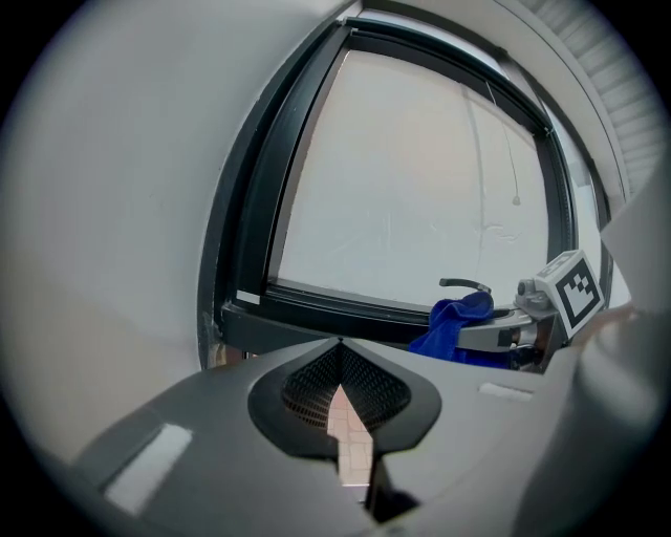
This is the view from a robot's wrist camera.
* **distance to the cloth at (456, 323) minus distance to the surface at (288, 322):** -2 in
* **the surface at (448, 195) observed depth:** 11 in
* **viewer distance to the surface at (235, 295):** 8 in
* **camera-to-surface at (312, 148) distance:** 11 in
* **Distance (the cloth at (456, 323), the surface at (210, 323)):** 13 in
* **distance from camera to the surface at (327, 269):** 11 in
